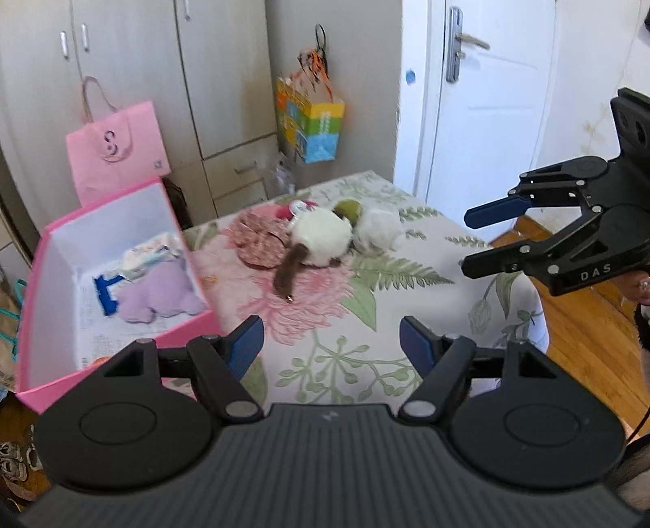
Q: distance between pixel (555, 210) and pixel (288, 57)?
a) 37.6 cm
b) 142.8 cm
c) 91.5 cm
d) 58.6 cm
b)
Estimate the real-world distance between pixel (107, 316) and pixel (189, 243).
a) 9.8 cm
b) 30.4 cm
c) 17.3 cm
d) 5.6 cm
c)
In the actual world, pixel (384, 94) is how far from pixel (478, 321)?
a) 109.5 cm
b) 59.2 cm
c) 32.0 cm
b)
